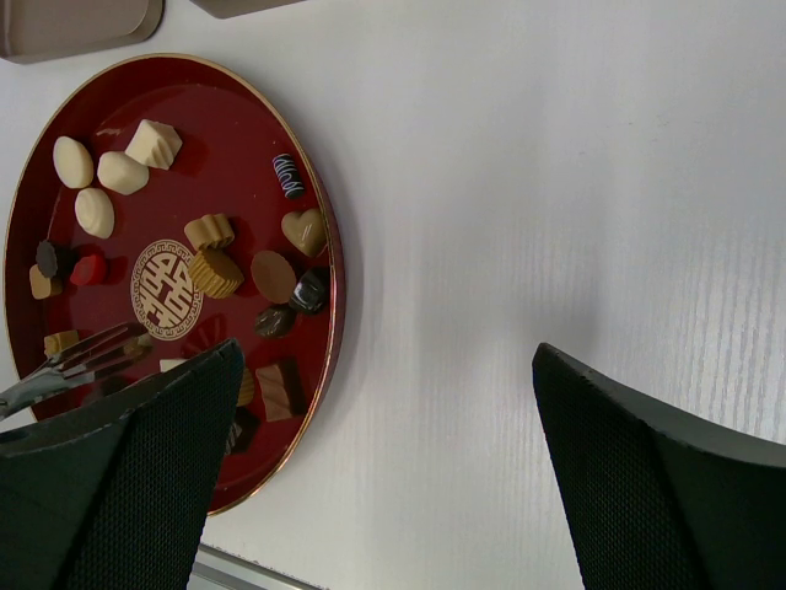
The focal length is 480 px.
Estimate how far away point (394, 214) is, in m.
0.27
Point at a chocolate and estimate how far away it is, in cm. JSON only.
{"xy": [310, 298], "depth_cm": 26.1}
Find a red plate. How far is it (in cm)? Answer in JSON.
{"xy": [233, 134], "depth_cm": 30.6}
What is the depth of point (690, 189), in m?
0.21
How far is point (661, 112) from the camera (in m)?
0.21
